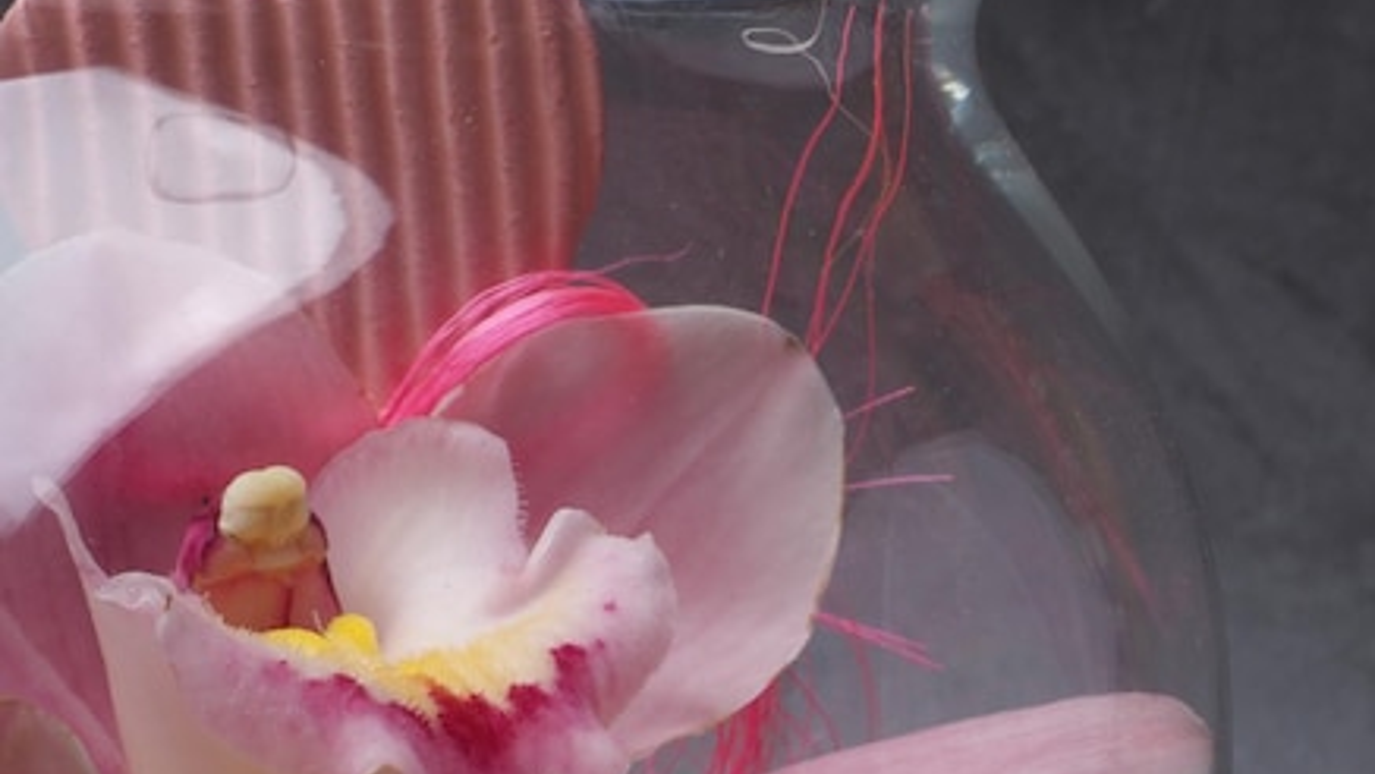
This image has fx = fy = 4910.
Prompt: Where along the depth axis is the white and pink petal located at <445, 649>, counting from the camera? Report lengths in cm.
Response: 32.2 cm

